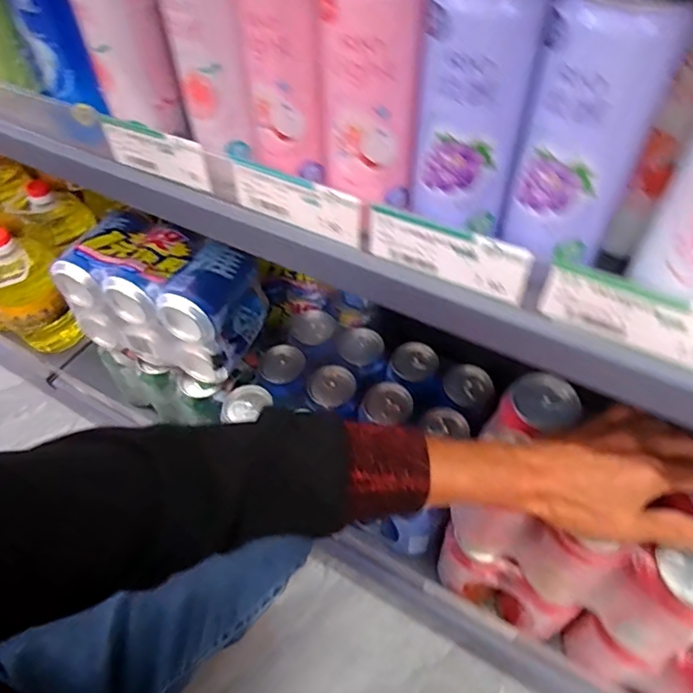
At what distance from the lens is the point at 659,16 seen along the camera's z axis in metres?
0.22

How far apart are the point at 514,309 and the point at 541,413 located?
0.518 feet

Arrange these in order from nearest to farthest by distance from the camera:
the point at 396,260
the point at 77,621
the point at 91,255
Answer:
the point at 396,260, the point at 77,621, the point at 91,255

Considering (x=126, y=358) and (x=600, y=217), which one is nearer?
(x=600, y=217)

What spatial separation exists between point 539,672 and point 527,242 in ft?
1.83

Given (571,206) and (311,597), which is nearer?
(571,206)

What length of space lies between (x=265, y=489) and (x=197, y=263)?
0.29m

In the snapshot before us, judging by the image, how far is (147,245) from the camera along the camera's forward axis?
0.55 metres

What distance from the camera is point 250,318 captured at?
1.929ft

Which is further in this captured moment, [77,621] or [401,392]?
[401,392]

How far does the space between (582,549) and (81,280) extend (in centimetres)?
51.8

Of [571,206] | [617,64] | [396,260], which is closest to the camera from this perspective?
[617,64]

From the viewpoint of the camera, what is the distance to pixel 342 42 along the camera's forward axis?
0.27 metres

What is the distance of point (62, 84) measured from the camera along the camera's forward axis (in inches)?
15.57

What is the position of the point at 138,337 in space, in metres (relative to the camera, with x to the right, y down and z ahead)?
(-0.224, -0.010, 0.576)

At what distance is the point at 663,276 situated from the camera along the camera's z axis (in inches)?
10.36

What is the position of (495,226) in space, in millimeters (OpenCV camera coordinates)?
(87, -70, 313)

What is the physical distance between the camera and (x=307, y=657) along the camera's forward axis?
646 millimetres

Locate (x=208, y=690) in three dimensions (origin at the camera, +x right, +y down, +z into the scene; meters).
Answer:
(-0.162, 0.402, 0.625)

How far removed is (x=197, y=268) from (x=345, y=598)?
1.476 feet

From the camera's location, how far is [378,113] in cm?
28.2

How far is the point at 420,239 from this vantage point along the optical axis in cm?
31.1

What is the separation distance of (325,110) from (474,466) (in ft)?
0.78
